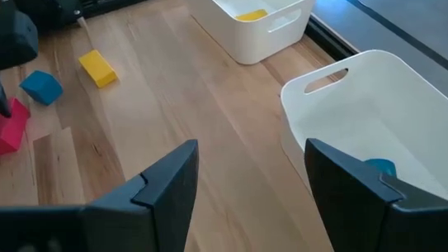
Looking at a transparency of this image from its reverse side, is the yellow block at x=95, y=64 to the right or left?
right
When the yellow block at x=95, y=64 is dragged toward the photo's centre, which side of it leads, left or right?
right
